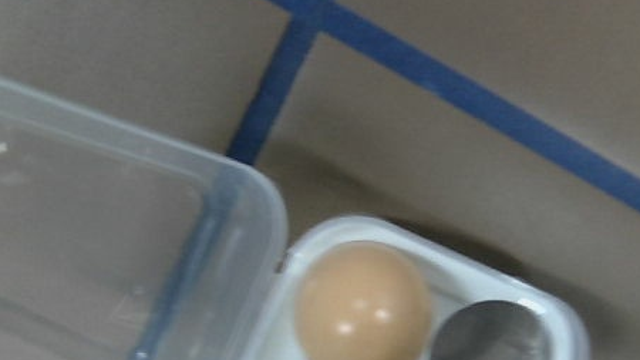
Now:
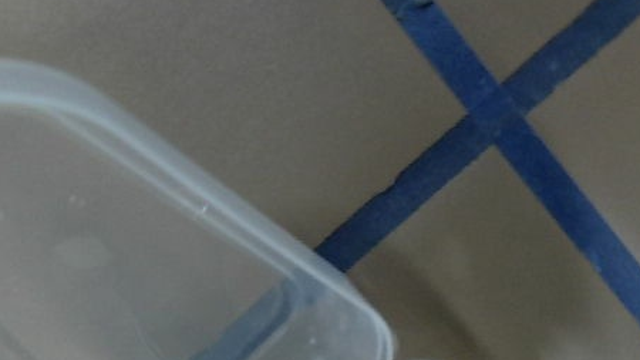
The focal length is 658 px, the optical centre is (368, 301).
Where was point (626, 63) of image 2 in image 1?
out of view
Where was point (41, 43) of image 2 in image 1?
out of view
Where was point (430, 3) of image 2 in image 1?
out of view
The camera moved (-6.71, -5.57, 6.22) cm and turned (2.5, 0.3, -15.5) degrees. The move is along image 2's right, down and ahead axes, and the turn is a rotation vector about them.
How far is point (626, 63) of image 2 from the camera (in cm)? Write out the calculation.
In image 1: out of view, so can't triangulate
Estimated depth ≈ 16.5 cm
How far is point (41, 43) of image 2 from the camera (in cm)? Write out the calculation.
In image 1: out of view, so can't triangulate
Estimated depth ≈ 16.2 cm
